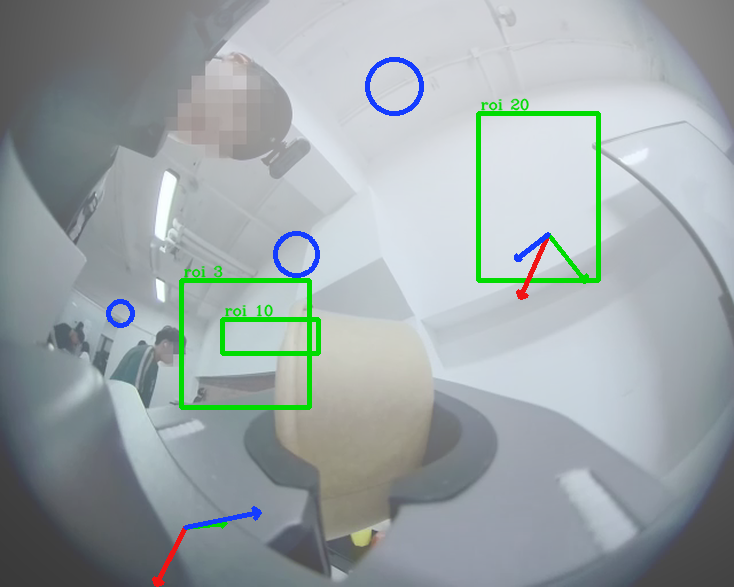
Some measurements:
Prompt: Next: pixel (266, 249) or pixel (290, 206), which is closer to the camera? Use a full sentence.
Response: Comparing pixel (266, 249) with pixel (290, 206), the nearer to the camera is pixel (290, 206).

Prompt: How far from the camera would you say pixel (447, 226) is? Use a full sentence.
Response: The range from the camera to pixel (447, 226) is 61.5 cm.

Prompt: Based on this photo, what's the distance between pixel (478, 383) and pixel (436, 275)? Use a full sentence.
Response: The vector from pixel (478, 383) to pixel (436, 275) has a length of 38.2 cm.

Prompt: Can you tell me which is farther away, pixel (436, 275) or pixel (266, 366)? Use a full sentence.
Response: Depth comparison of pixel (436, 275) and pixel (266, 366): the farther is pixel (266, 366).

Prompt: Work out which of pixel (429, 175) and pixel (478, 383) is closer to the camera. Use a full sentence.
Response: When pixel (429, 175) and pixel (478, 383) are compared by distance to the camera, the closer is pixel (478, 383).

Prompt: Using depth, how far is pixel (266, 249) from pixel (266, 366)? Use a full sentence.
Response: The real-world distance between pixel (266, 249) and pixel (266, 366) is approximately 176.6 cm.

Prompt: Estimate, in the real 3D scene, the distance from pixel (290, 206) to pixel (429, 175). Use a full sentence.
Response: The distance of pixel (290, 206) from pixel (429, 175) is about 158.1 cm.

